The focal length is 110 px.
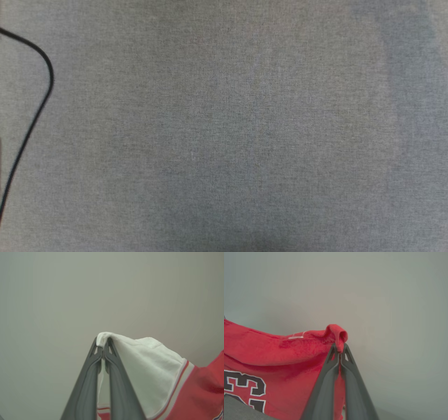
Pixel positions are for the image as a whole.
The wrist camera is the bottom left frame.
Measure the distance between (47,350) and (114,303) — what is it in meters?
0.242

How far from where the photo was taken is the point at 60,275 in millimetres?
290

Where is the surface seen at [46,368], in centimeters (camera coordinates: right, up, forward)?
(-20.0, -10.1, 33.1)

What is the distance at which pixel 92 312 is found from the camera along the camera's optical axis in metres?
0.318

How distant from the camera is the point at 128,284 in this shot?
0.319 m

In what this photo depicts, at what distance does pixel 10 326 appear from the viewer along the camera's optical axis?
11.77 inches

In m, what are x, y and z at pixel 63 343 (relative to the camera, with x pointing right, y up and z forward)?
(-0.143, -0.024, 0.326)

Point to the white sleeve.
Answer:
[147, 363]

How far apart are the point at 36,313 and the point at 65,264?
16.1 cm

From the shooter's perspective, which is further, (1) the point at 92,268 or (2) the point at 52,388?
(2) the point at 52,388

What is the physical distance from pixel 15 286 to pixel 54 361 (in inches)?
9.61

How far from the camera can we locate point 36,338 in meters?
0.312

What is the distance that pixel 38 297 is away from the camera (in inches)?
11.53

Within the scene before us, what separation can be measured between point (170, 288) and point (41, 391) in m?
0.505

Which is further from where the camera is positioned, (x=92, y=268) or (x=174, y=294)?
(x=174, y=294)

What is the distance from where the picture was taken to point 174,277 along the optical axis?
1.087 ft

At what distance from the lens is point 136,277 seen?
318 millimetres

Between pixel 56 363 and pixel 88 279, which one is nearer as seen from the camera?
pixel 88 279
